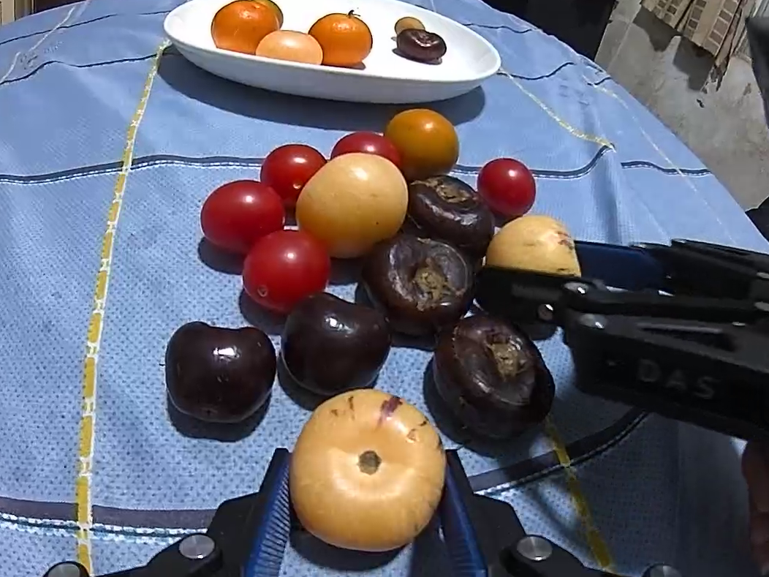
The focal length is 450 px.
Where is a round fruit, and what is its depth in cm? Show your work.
Pixel: (368, 457)
Endpoints: (355, 549), (379, 391)
Size in pixels = sqrt((379 - 355)^2 + (549 - 391)^2) = 160 px
True size ≈ 4.0 cm
Distance = focal length * true size / size in pixels = 450 * 4.0 / 160 = 11.2 cm
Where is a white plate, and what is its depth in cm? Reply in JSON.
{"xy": [389, 77], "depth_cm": 21.1}
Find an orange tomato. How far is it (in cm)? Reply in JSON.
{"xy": [343, 37], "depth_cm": 24.7}
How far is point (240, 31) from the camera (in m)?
0.23
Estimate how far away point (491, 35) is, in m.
0.43
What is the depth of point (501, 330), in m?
0.15
